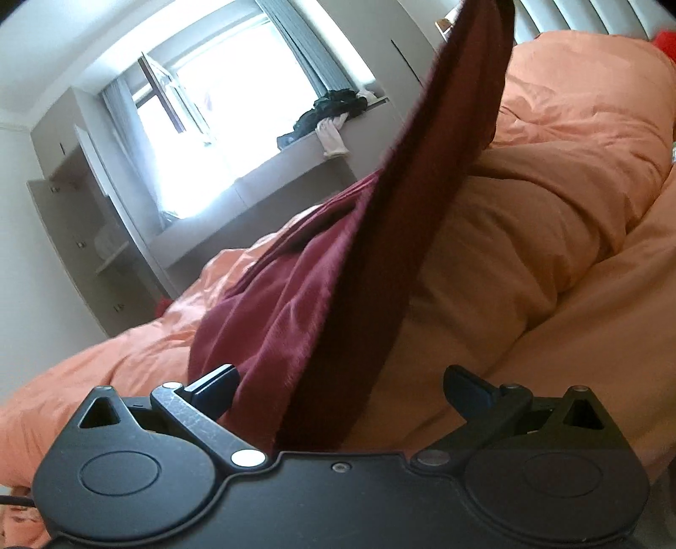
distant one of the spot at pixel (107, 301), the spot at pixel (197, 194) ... The spot at pixel (197, 194)
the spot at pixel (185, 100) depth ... 2.12 m
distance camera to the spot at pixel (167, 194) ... 2.07 m
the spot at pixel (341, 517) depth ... 0.05 m
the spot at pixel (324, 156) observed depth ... 1.84 m
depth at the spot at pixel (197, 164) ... 2.30 m
